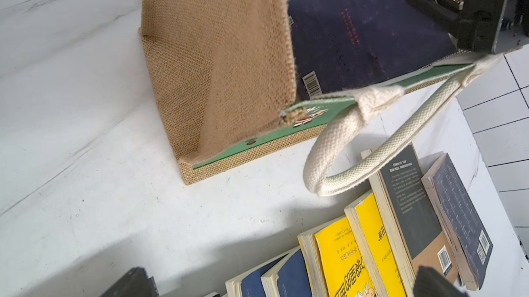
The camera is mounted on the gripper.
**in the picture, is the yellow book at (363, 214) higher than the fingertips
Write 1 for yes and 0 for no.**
1.

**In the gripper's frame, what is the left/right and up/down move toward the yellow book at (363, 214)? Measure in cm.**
Right 11.3 centimetres, then down 16.8 centimetres.

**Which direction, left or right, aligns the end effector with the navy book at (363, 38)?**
Right.

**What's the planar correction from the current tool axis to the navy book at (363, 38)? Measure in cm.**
Right 9.8 centimetres, then up 3.2 centimetres.

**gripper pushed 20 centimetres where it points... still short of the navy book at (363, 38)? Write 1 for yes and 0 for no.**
1

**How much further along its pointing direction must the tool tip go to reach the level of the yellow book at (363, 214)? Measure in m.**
0.205 metres.

